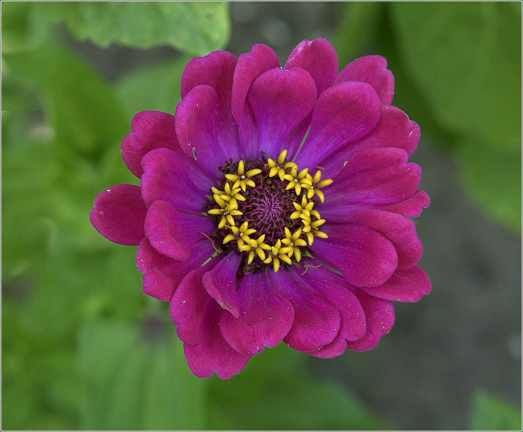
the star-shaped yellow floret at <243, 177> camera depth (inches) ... 6.1
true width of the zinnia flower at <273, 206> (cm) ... 6.8
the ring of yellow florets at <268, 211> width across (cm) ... 2.6
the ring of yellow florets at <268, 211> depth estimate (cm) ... 15.5
